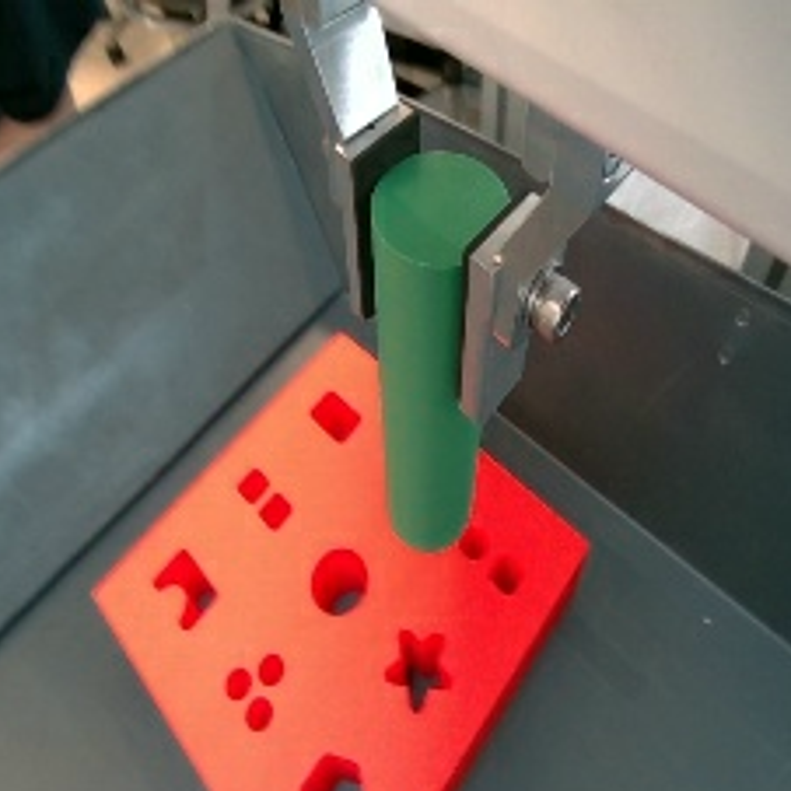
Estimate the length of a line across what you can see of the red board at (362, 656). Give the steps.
True size ~ 23.2 cm
Edge pixels: (182, 497), (473, 755)
Size in pixels = sqrt((473 - 182)**2 + (755 - 497)**2) = 389 px
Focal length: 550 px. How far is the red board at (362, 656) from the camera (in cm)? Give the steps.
Depth = focal length * true size / size in pixels = 550 * 23.2 / 389 = 32.8 cm
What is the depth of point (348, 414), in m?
0.413
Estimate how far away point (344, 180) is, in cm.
12.7
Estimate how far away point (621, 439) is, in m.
0.384
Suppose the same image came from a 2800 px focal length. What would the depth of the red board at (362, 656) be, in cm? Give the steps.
Depth = focal length * true size / size in pixels = 2800 * 23.2 / 389 = 167.0 cm
